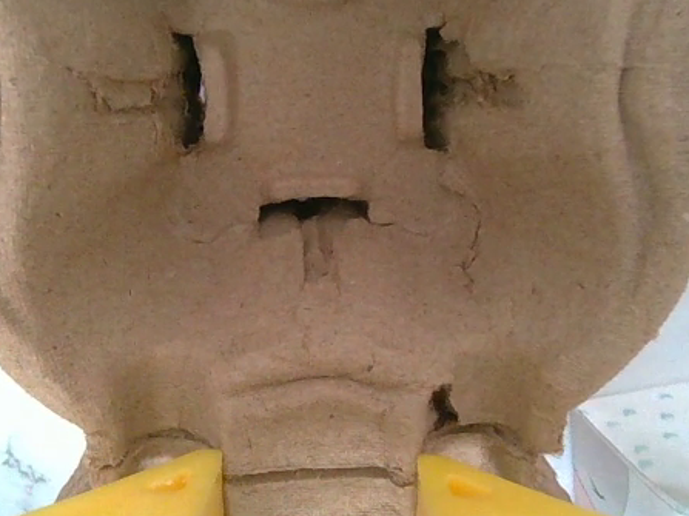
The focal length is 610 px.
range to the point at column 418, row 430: 9 centimeters
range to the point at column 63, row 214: 8 centimeters
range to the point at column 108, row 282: 9 centimeters
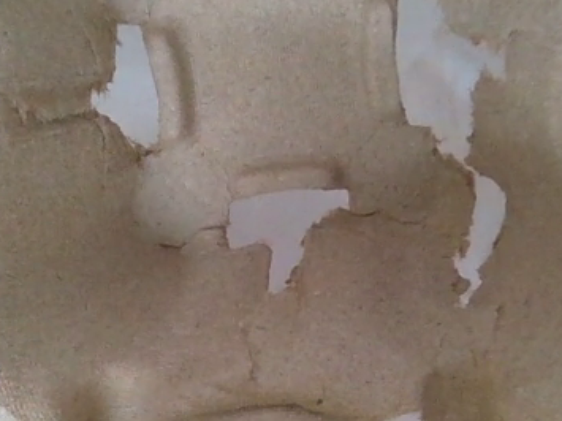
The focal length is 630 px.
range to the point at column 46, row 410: 9 centimeters
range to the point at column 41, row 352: 9 centimeters
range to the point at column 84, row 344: 9 centimeters
